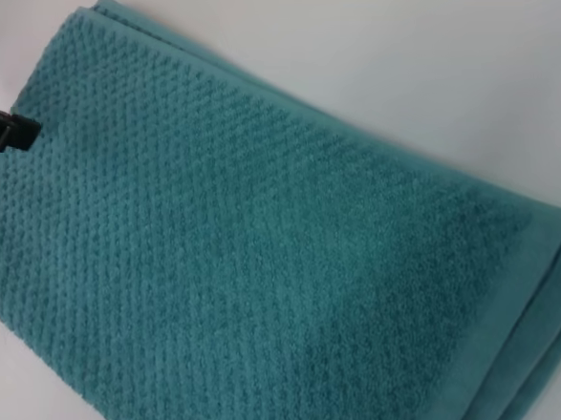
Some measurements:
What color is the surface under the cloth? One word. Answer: White
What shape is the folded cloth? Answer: The folded cloth is roughly rectangular.
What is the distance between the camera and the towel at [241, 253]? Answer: 283 millimetres
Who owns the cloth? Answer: I can't tell from the photo who owns the cloth.
